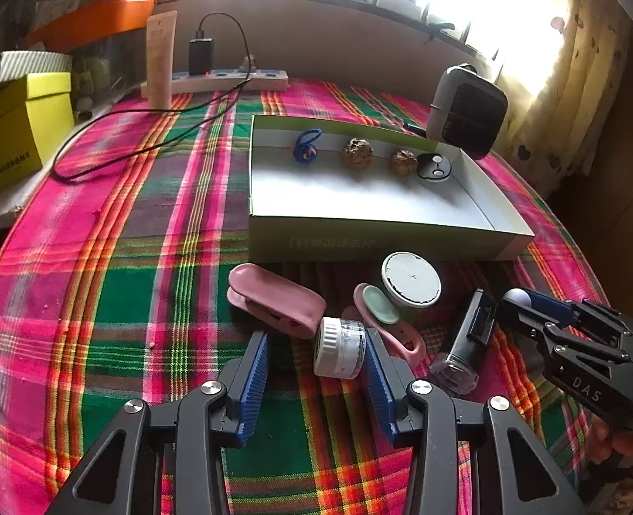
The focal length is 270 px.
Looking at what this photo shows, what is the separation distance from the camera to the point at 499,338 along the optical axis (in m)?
0.151

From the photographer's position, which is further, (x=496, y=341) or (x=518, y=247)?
(x=518, y=247)

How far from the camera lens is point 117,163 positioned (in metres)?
0.197

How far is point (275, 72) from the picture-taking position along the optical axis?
397mm

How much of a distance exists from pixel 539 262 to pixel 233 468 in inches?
12.94

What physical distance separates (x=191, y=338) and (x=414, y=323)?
0.405ft

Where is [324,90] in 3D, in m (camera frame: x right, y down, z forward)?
(0.015, -0.317, 0.438)

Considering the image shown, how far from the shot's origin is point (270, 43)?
0.449m

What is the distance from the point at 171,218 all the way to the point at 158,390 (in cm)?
11.5

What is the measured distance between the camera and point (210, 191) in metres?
0.188

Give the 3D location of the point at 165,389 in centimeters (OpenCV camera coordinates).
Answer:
(-7.0, 6.1, 9.9)

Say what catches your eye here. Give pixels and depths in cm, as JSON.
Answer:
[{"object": "pink case", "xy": [273, 303], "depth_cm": 11.6}, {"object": "small white jar", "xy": [338, 347], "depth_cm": 10.6}, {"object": "power strip", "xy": [228, 80], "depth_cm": 34.9}, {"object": "round white disc", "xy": [410, 278], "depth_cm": 12.9}]

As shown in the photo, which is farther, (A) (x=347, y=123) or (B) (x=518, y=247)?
(A) (x=347, y=123)

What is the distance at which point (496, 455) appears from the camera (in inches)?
1.66

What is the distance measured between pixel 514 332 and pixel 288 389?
16.8 centimetres

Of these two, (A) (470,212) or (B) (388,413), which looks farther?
(A) (470,212)

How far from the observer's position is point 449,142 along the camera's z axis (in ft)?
1.078

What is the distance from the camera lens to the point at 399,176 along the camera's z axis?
0.253 m
